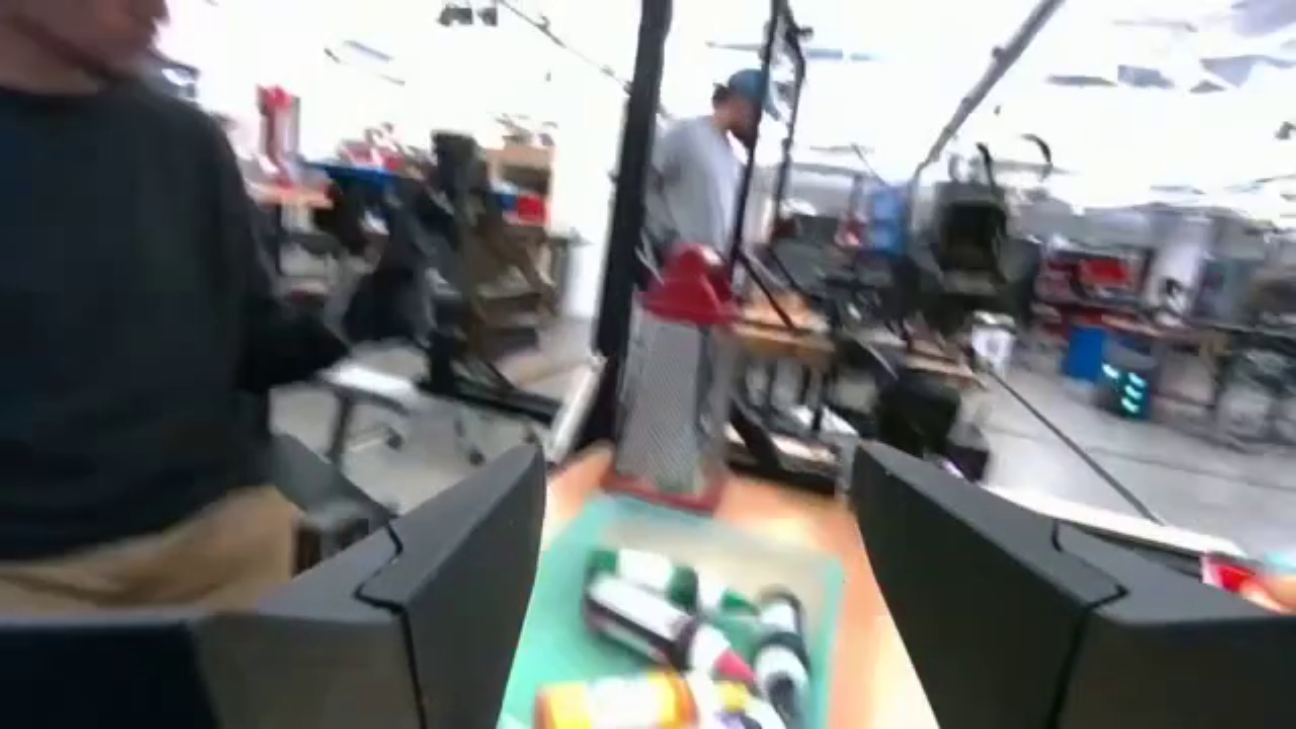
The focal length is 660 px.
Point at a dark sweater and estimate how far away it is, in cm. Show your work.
Location: (150, 335)
Opposite edges: (172, 100), (172, 523)
Apparent size = 523 − 100 = 423 px
Physical size ≈ 45.0 cm
Depth = focal length × physical size ÷ apparent size = 660 × 45.0 ÷ 423 = 70.2 cm
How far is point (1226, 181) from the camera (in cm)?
426.5
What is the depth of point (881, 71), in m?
4.019
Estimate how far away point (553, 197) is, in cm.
534.9
